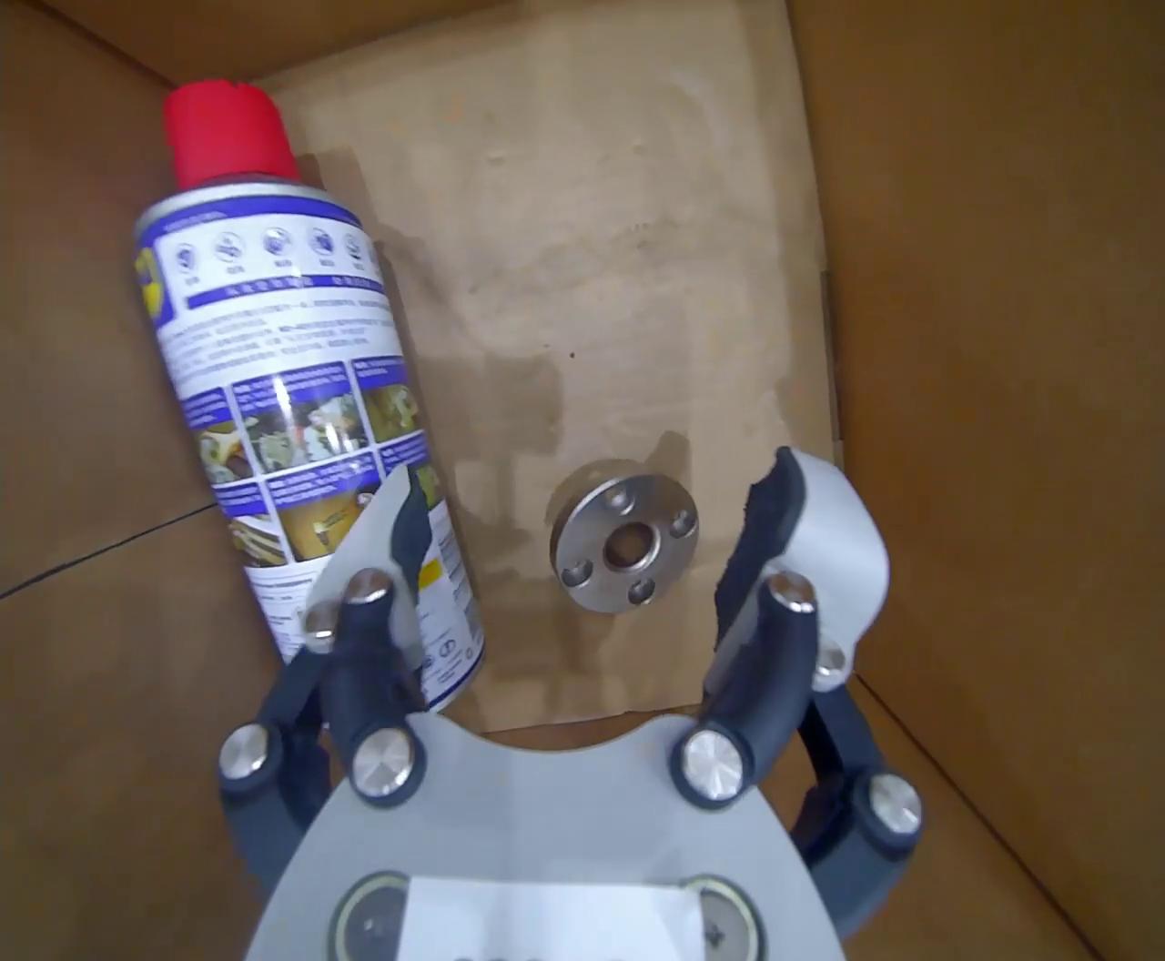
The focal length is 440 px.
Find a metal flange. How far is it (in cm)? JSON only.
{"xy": [623, 547], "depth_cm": 16.0}
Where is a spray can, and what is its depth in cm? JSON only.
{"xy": [300, 427], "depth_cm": 11.2}
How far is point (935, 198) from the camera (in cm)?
10.2
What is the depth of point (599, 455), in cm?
17.4
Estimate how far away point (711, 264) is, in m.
0.157
